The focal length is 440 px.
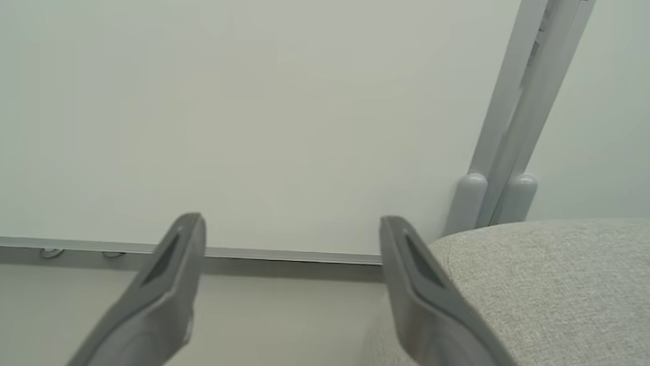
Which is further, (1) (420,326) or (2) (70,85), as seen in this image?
(2) (70,85)

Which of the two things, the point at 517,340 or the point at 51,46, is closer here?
the point at 517,340

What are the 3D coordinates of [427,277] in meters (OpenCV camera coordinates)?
(0.020, 0.019, 0.089)

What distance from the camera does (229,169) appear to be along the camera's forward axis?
0.60 m

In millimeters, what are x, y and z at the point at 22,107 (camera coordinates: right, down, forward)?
(-390, -98, 527)

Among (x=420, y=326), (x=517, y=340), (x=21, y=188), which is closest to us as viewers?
(x=420, y=326)

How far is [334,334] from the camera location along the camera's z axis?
65.5cm

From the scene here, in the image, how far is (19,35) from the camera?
0.48 metres

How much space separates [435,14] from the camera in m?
0.51

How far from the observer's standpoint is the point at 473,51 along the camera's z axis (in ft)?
1.75

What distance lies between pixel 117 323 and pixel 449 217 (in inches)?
24.51

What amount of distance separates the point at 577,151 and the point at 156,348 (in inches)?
25.64

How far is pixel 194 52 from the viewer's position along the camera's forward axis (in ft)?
1.67

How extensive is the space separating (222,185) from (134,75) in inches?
7.30

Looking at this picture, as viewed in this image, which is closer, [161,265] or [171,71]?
[161,265]

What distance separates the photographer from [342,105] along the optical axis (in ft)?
1.83

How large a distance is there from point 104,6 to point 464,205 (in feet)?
1.72

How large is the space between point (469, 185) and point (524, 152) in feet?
0.26

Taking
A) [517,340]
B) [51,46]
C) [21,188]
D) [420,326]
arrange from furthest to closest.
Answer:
[21,188]
[51,46]
[517,340]
[420,326]

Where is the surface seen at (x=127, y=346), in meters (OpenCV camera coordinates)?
(-0.033, 0.028, 0.071)

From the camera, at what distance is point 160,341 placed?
8.1 cm

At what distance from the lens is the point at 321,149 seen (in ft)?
1.93

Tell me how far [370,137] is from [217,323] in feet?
1.16
